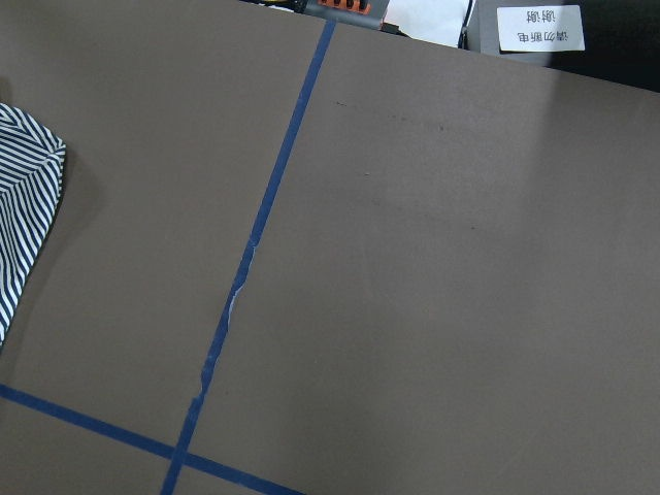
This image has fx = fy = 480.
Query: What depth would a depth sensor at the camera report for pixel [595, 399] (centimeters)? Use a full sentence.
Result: The camera is separated from pixel [595, 399] by 36.5 cm.
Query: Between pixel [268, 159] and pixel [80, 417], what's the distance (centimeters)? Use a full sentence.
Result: Pixel [268, 159] and pixel [80, 417] are 26.6 cm apart.
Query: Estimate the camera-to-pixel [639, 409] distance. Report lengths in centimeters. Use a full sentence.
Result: Looking through the camera, pixel [639, 409] is about 36.1 cm away.
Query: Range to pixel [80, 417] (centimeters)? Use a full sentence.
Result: Seen from the camera, pixel [80, 417] lies at a depth of 39.0 cm.
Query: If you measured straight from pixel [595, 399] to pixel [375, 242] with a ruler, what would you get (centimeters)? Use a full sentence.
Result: Pixel [595, 399] and pixel [375, 242] sit about 20.8 cm from each other.
